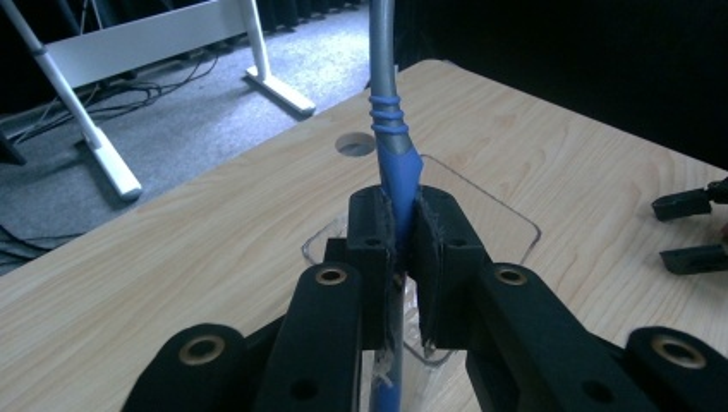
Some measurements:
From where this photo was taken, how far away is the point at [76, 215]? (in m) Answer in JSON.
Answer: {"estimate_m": 1.20}
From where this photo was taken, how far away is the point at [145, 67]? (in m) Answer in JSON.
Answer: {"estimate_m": 1.87}
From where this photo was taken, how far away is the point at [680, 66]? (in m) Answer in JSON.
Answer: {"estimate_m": 0.86}
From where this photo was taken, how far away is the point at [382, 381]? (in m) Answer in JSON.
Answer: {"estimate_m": 0.09}
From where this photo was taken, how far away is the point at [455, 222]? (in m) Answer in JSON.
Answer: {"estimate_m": 0.09}
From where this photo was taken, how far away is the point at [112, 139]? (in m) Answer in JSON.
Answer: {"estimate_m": 1.46}
